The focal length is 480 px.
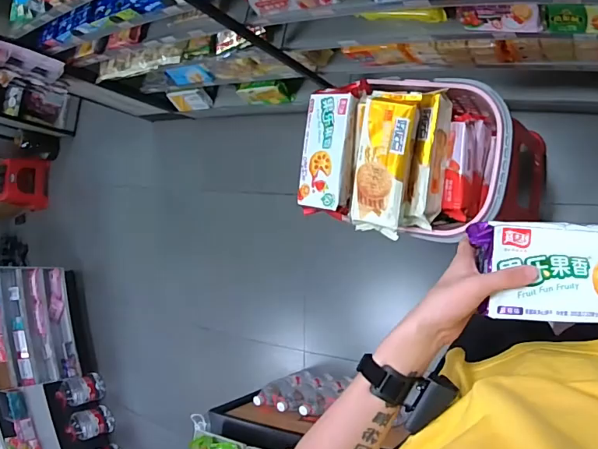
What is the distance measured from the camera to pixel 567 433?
320 millimetres

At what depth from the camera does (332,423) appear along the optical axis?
0.49 meters

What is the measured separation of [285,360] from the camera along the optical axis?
192.0cm

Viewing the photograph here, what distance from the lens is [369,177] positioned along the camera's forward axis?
876 mm

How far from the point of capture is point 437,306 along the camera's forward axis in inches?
18.44

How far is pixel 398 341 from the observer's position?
0.48 m

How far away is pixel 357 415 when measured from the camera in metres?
0.48

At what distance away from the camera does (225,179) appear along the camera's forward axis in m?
2.17

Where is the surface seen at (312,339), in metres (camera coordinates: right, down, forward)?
(0.034, 0.446, 1.873)

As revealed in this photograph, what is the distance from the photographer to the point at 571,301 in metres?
0.44
